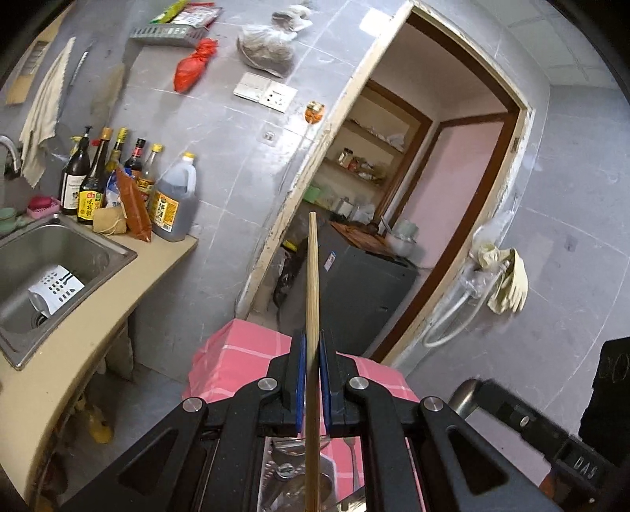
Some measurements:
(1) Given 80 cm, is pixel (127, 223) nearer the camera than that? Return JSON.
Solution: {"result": true}
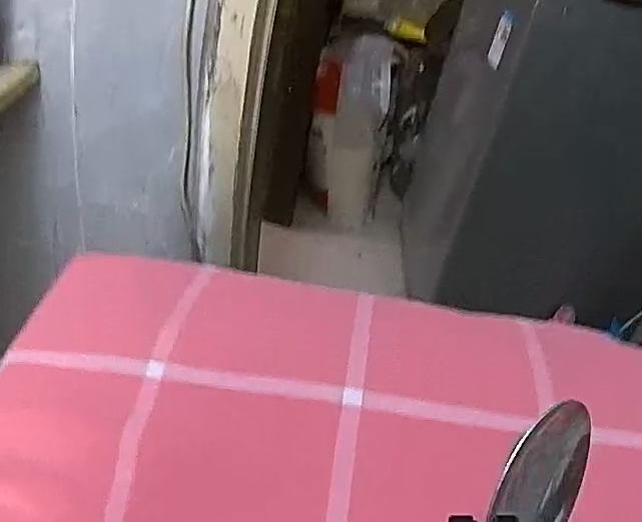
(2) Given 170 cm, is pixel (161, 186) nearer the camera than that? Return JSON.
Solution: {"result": true}
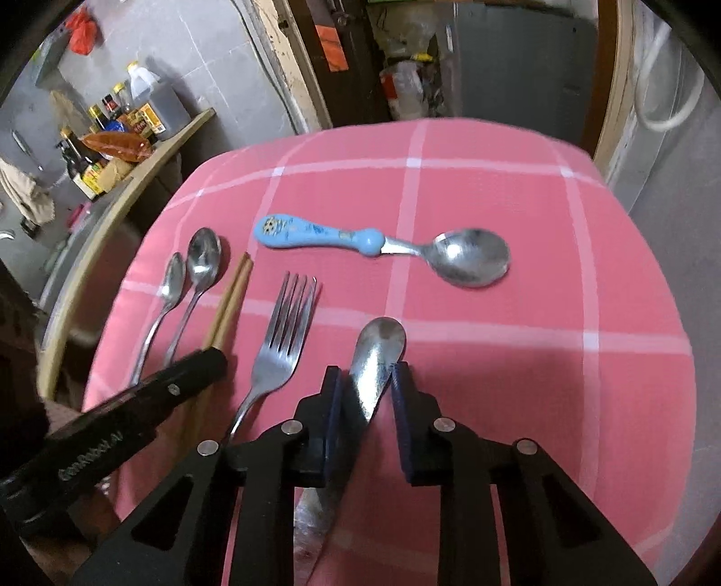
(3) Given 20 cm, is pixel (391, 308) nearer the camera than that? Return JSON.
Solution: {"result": true}
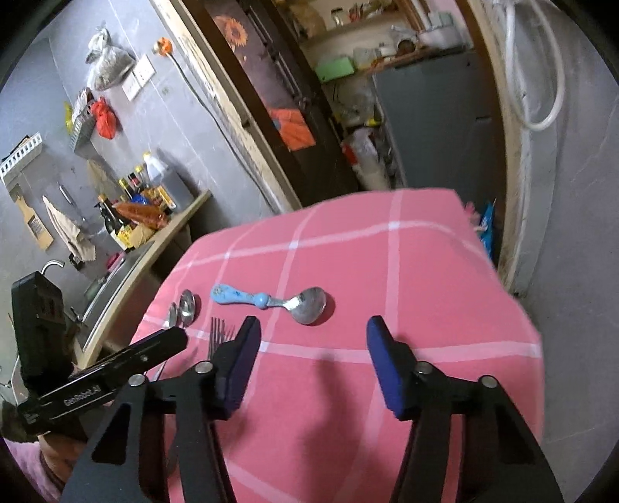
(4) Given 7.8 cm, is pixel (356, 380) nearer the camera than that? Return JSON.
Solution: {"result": false}
